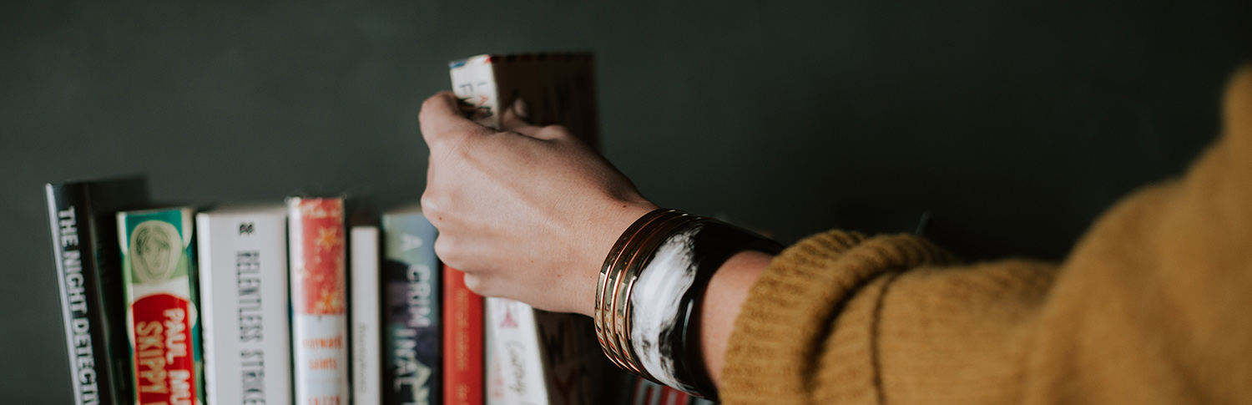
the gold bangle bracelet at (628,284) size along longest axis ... 61mm
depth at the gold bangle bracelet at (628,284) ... 314mm
